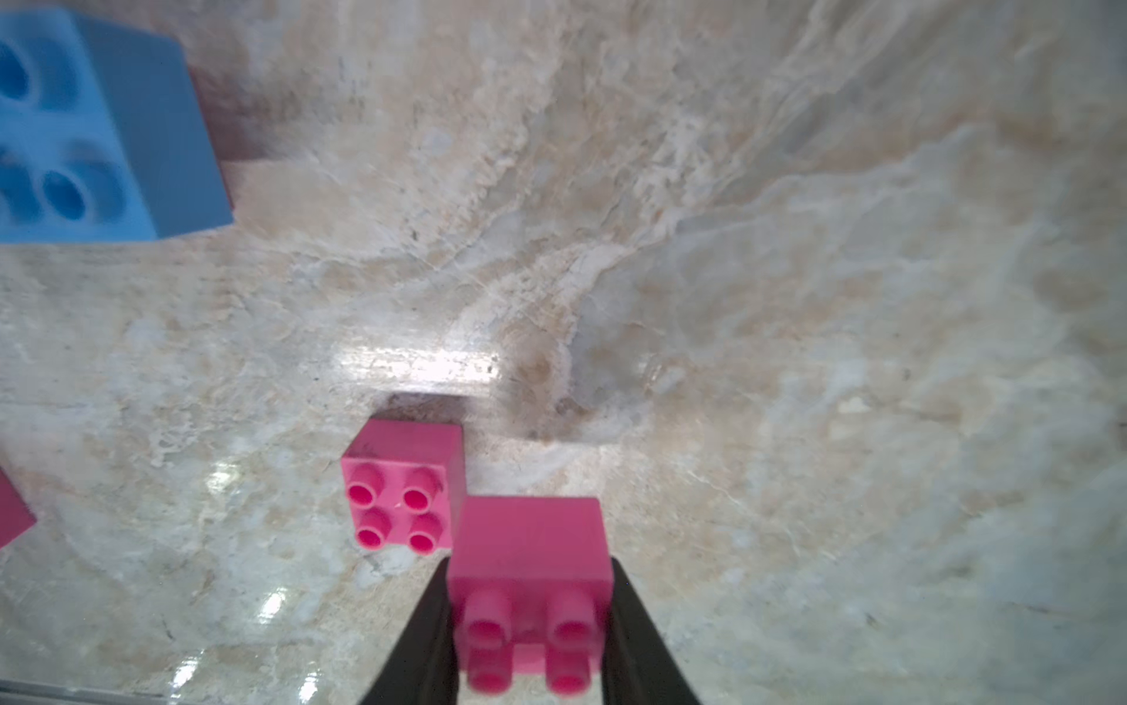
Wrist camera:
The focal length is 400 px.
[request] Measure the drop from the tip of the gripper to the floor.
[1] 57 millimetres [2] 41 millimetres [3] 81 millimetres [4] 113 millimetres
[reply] [2]
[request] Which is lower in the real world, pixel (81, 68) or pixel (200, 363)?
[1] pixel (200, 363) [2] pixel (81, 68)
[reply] [1]
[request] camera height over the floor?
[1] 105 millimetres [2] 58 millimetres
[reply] [1]
